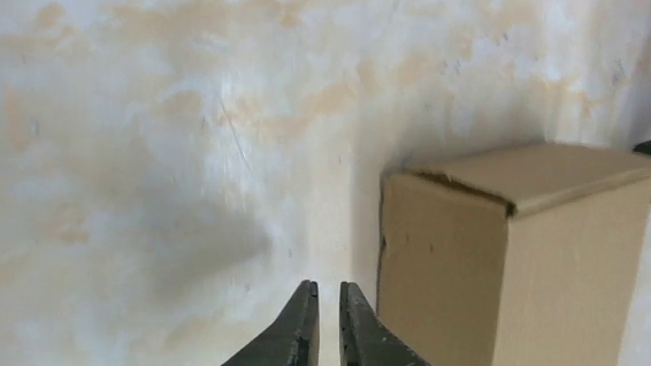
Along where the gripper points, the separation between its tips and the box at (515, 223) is 14 mm.
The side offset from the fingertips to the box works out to 55 mm right.
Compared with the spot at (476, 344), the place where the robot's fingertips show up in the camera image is higher.
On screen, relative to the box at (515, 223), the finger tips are lower.
